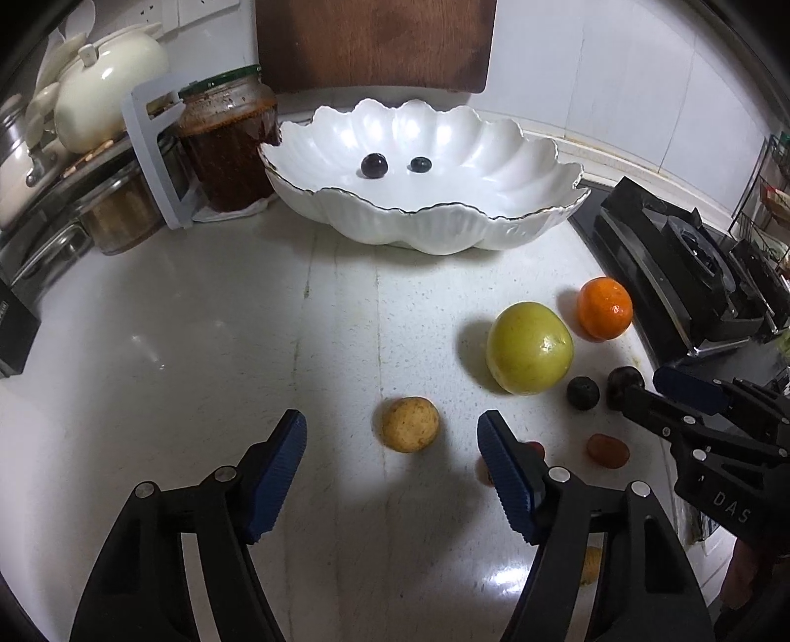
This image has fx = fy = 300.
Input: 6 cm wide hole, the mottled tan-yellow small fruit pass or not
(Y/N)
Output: Y
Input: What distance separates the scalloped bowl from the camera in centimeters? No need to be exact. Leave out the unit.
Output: 16
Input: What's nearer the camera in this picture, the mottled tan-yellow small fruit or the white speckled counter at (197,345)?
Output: mottled tan-yellow small fruit
